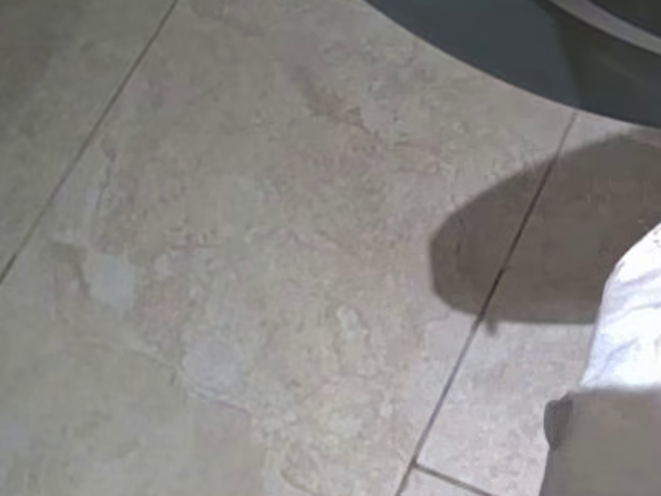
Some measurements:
The distance between the camera and the spot at <136, 40> comes out to 957 millimeters.
Comparing the spot at <118, 119> with the spot at <395, 429>, the object at greater depth is the spot at <118, 119>.
The camera sees the pale tiled floor at <86, 386> at a depth of 856 millimeters.
